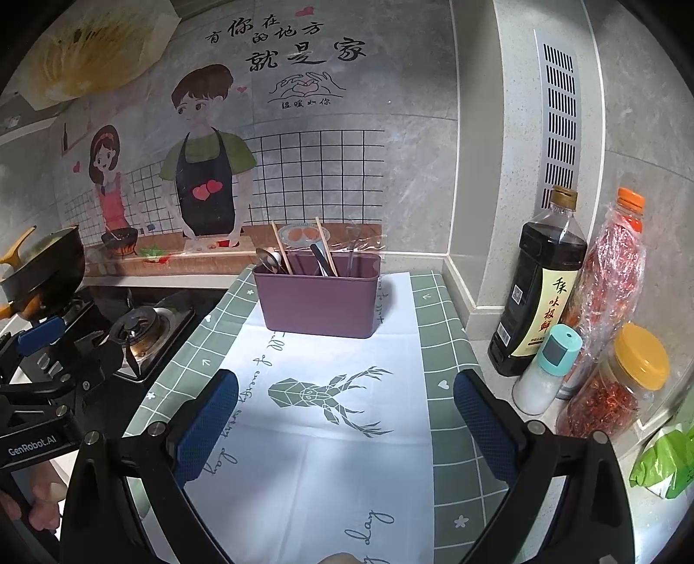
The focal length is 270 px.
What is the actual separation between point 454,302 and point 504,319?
0.133m

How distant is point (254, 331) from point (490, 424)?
41.7 centimetres

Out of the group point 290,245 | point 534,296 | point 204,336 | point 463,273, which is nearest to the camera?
point 534,296

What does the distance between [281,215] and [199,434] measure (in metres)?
0.525

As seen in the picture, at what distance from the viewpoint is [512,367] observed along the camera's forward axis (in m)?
0.317

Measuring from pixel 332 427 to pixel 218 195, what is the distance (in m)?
0.523

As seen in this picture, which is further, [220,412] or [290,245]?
[290,245]

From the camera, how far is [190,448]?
63 millimetres

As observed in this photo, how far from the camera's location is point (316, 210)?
0.531 meters

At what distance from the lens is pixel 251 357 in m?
0.384

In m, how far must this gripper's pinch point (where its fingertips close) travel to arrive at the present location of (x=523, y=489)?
0.099

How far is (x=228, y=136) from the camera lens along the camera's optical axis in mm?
450

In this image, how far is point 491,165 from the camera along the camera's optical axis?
30.4 centimetres

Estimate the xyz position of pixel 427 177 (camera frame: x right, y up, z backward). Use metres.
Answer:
(0.159, 0.230, -0.471)

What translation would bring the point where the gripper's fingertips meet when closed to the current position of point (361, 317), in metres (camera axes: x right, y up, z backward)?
(0.022, 0.002, -0.269)

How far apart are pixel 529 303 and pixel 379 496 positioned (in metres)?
0.274

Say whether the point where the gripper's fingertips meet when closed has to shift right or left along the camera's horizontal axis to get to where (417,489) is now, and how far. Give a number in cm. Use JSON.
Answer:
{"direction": "right", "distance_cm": 7.2}

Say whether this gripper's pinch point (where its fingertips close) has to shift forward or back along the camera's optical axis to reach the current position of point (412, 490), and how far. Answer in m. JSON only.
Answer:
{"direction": "forward", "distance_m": 0.083}

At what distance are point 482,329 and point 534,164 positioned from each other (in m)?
0.268

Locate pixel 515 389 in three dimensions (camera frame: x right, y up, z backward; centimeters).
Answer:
(23.0, -12.9, -29.3)

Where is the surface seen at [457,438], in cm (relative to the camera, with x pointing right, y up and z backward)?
(12.7, -16.4, -25.4)

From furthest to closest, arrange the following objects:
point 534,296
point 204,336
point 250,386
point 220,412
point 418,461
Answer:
point 204,336, point 250,386, point 534,296, point 418,461, point 220,412

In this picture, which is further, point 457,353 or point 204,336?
point 204,336

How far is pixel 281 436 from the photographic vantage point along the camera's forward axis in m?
0.273

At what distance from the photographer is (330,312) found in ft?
1.309

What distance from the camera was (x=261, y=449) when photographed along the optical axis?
256 mm

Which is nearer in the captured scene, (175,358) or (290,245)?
(175,358)
